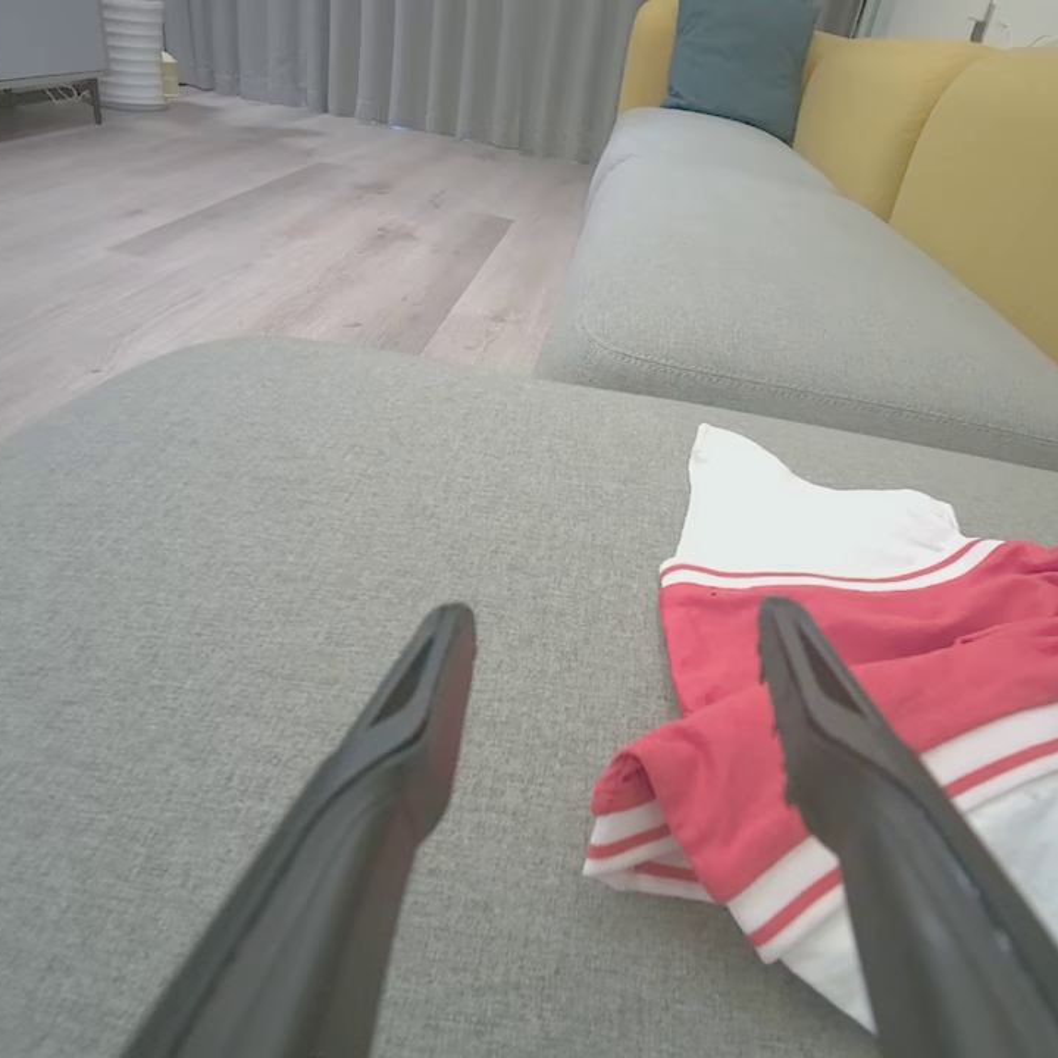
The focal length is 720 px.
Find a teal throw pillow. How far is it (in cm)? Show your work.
Pixel: (739, 49)
Endpoints: (673, 47), (801, 72)
Span in the image = √((801 − 673)² + (72 − 47)²) = 130 px
Actual span ≈ 43.2 cm
Depth = focal length × actual span ÷ span in the image = 720 × 43.2 ÷ 130 = 239.3 cm
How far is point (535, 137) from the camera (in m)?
3.305
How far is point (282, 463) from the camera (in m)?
0.314
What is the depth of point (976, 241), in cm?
109.5
